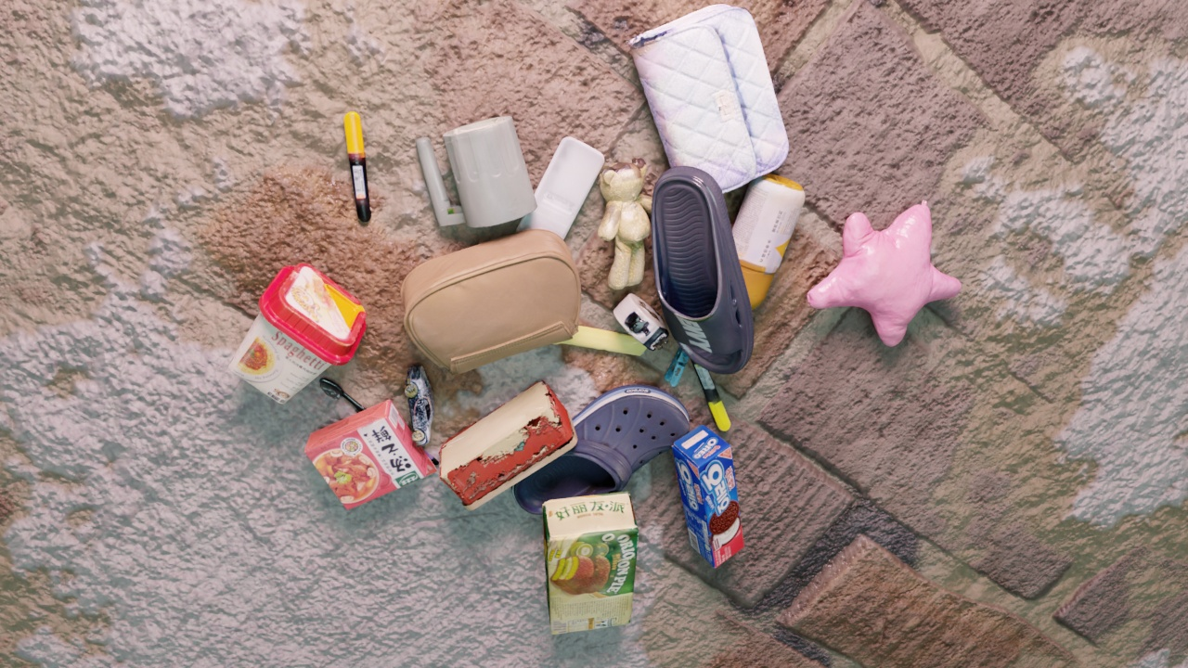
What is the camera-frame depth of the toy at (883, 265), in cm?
105.7
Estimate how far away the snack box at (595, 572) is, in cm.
112.1
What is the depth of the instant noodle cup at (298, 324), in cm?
97.2
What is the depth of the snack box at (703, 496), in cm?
112.1
